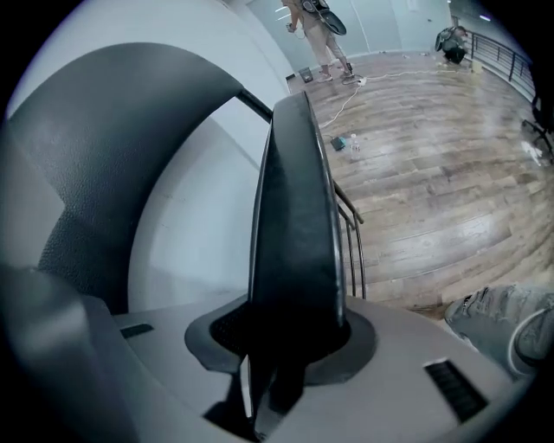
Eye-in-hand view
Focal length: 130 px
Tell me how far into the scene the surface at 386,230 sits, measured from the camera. I'd estimate 609 millimeters.
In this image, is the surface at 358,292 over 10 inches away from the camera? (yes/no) yes
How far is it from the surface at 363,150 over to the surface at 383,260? Somewhere around 786 millimeters.
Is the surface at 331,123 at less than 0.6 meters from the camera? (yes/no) no
